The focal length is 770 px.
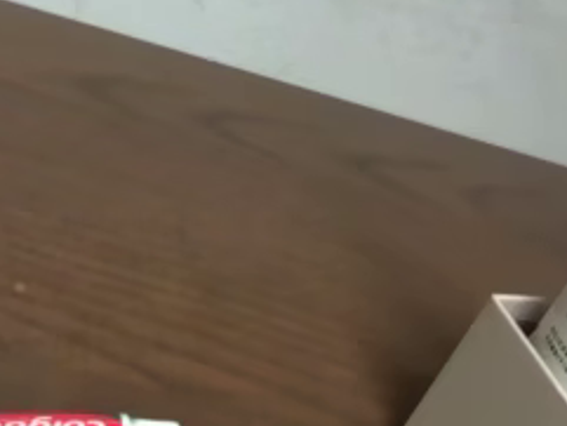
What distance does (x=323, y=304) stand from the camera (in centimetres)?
40.8

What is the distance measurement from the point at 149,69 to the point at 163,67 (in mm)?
15

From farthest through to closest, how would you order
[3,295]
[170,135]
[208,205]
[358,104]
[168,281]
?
[358,104] > [170,135] > [208,205] > [168,281] > [3,295]

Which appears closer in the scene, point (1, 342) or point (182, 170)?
point (1, 342)

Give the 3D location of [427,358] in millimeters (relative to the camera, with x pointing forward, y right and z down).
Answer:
(403, 72, 75)

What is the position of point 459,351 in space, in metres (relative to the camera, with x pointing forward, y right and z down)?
(0.319, 0.070, 0.056)

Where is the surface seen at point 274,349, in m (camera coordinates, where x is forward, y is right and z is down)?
(0.367, -0.006, 0.064)

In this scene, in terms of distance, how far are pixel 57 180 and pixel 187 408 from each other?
161mm

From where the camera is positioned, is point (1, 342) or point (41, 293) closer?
point (1, 342)

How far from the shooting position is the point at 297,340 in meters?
0.377

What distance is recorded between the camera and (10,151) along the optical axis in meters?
0.416

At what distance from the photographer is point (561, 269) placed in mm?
538

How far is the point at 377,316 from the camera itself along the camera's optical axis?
418 mm

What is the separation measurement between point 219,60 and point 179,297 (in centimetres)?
29.6

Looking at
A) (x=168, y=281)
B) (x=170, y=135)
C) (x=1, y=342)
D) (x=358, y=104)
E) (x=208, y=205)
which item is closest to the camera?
(x=1, y=342)

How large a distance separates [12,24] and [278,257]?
28.1 cm

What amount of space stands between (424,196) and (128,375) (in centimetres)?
29.7

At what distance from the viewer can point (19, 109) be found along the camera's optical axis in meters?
0.456

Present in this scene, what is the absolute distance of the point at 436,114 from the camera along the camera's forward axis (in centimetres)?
65.9

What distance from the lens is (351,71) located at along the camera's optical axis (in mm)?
631

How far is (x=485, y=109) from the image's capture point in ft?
2.161

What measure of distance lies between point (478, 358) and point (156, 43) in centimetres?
39.5

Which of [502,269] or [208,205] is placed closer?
[208,205]
